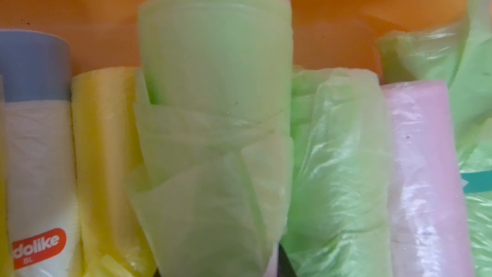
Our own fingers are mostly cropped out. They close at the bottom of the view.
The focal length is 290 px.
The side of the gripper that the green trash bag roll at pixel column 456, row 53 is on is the right.
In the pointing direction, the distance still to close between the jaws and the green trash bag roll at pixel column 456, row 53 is 2.8 inches.
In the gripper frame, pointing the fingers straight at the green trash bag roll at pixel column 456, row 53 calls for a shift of 4.6 inches to the right and 1.8 inches up.
